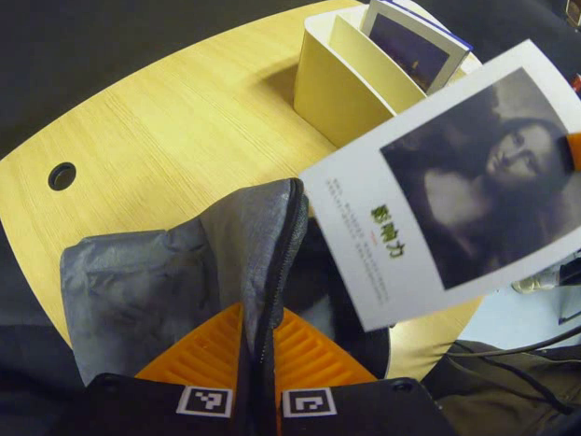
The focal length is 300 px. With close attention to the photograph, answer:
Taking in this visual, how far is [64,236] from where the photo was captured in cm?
34.5

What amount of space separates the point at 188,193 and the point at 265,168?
12.2cm

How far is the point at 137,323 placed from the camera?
1.000 feet

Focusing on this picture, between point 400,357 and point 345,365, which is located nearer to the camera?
point 345,365

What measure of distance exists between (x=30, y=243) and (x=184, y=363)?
1.421 ft

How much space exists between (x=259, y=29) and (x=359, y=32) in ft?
1.088

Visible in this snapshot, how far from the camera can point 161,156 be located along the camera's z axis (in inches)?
16.40

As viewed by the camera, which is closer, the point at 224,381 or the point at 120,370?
the point at 224,381

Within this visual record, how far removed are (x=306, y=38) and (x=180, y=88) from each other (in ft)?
0.854

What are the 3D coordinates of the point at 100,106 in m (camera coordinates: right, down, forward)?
(-0.343, -0.226, 0.426)

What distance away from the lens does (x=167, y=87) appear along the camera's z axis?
0.463m

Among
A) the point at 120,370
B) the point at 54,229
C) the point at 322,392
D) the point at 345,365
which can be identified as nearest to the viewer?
the point at 322,392

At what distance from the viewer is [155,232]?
35.2 centimetres

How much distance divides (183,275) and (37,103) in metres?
0.420

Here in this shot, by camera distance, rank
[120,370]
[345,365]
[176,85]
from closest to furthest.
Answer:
[345,365], [120,370], [176,85]

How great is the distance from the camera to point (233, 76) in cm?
49.7

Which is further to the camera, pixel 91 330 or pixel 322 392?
pixel 91 330

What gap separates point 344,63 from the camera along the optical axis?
0.328 meters

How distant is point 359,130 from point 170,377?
1.345 ft

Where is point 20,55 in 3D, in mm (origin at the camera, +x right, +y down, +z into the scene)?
(-380, -258, 228)

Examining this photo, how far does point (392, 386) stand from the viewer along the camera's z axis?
7.3 cm

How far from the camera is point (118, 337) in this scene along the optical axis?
0.292m

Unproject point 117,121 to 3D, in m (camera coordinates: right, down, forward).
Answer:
(-0.293, -0.184, 0.423)
